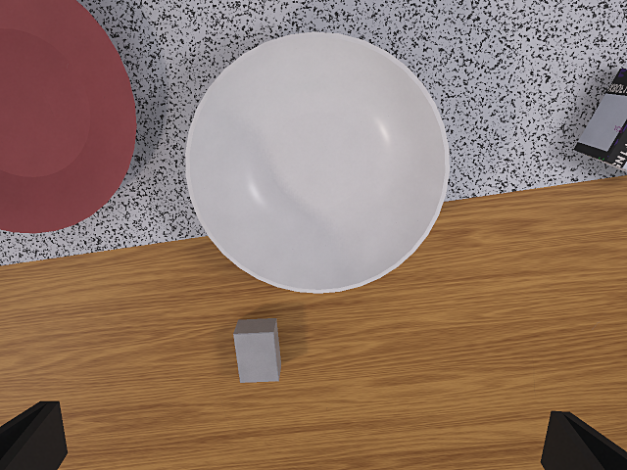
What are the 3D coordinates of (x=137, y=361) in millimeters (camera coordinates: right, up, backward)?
(-162, -117, -457)

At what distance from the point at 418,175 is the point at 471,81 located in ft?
0.264

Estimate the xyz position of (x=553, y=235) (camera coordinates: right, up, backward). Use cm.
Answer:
(19.6, 0.0, -40.6)

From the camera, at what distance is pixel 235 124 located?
366mm

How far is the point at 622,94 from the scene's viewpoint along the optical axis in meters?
0.347

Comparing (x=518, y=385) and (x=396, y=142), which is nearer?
(x=396, y=142)

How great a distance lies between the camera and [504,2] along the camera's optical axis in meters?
0.350

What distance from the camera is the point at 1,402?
47.6 cm

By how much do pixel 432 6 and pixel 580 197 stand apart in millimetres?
189

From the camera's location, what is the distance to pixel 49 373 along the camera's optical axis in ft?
1.520

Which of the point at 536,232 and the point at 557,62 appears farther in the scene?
the point at 536,232

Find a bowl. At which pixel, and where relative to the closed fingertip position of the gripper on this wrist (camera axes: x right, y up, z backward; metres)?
(317, 163), offset (0.005, 0.093, -0.294)

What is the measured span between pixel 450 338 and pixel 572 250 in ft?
0.412

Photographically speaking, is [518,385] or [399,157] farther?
[518,385]

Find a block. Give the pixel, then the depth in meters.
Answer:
[258, 350], 0.420 meters

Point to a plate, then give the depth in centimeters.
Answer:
(60, 116), 38.0 centimeters

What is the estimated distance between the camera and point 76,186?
391 millimetres

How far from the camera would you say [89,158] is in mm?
387

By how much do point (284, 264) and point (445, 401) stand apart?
211 mm

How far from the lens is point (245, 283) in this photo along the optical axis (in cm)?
42.8
